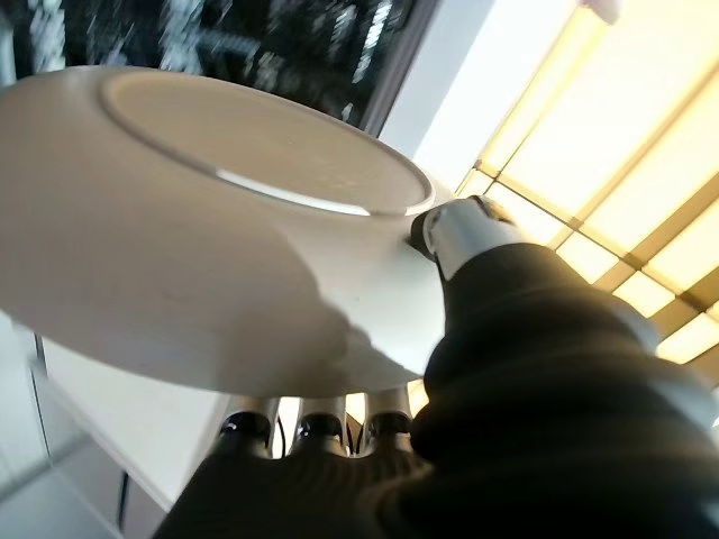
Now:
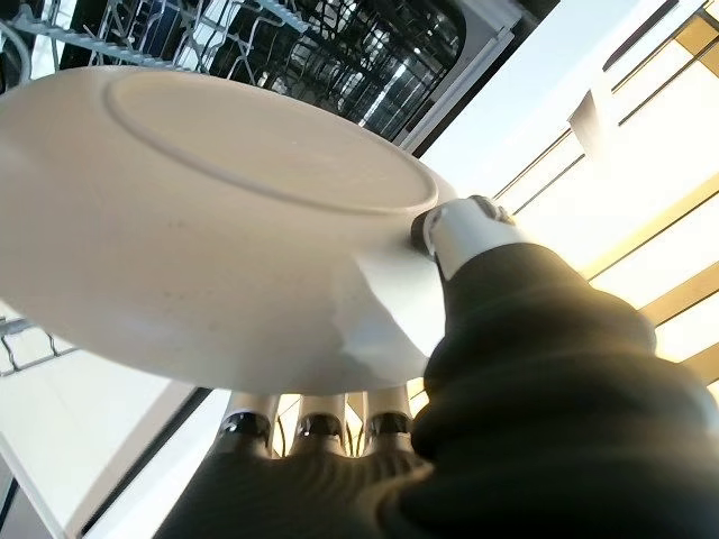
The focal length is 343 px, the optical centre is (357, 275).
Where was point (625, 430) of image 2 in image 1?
on the gripper
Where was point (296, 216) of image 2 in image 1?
moved
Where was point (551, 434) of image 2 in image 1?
on the gripper
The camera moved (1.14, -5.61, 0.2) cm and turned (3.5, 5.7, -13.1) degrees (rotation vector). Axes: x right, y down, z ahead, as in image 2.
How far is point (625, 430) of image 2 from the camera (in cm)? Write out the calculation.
In image 1: it moves with the camera, so can't triangulate
Estimated depth ≈ 3.8 cm
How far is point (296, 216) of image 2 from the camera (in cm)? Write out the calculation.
In image 1: it moved, so can't triangulate
Estimated depth ≈ 8.9 cm
